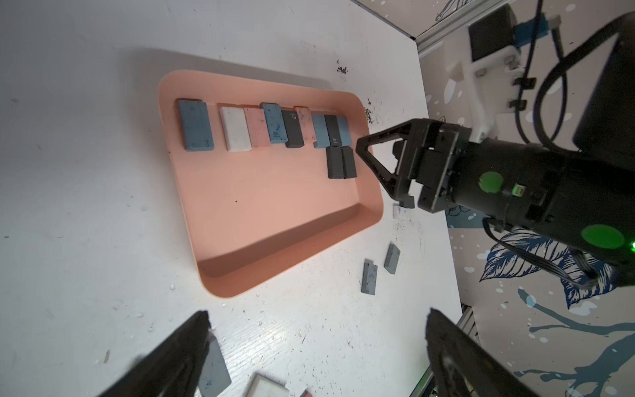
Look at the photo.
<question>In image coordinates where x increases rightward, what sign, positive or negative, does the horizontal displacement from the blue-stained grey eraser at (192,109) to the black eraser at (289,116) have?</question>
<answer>positive</answer>
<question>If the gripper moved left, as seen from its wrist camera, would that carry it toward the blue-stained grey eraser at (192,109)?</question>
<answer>yes</answer>
